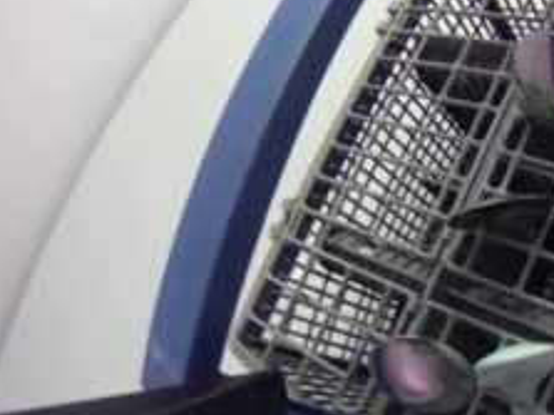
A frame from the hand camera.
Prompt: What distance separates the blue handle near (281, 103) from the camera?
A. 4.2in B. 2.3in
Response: A

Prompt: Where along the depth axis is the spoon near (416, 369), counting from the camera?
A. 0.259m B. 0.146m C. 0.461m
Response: B

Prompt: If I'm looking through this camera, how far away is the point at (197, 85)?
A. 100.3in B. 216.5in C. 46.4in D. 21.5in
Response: D

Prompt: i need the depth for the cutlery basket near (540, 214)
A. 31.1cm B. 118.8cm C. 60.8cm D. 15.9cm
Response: D

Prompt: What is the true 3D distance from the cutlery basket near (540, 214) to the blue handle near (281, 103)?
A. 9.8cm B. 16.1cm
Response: A

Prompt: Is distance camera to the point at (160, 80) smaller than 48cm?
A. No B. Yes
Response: A

